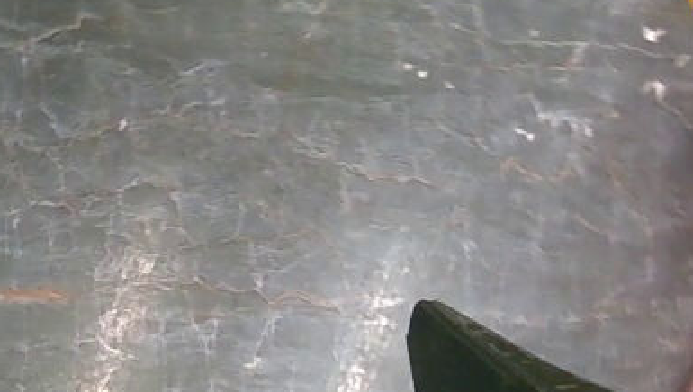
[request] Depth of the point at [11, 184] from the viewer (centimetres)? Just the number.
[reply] 24.7
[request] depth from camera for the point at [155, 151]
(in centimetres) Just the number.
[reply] 27.0
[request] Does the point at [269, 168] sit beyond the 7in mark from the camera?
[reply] yes
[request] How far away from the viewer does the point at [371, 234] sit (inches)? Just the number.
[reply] 12.6
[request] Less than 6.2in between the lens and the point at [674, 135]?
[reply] no
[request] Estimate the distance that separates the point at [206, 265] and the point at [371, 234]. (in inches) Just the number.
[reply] 2.8
